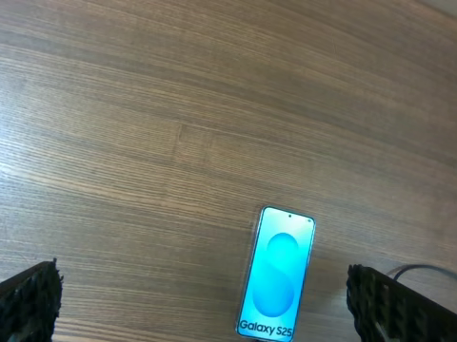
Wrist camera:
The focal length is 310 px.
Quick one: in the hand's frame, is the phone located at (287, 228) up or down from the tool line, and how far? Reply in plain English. The gripper should go 6 inches down.
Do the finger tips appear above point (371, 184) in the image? No.
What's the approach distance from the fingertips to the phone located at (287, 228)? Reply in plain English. 9 inches in the pointing direction.
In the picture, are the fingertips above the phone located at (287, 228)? No.
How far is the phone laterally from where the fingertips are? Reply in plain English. Estimate: 4 inches to the right.
